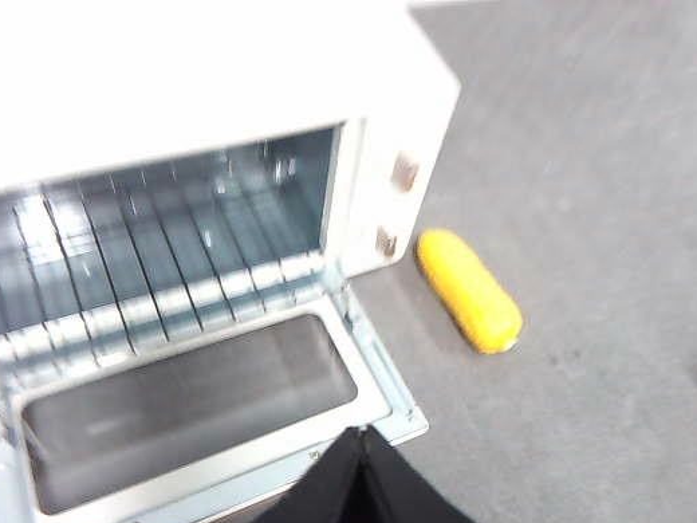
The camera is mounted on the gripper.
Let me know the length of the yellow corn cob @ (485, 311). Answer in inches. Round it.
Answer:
The true length of the yellow corn cob @ (485, 311), not its pixel size, is 5 inches.
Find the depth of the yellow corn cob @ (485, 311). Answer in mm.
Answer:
From the lens, the yellow corn cob @ (485, 311) is about 505 millimeters away.
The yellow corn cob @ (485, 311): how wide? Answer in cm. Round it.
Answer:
For the yellow corn cob @ (485, 311), the width is 5 centimeters.
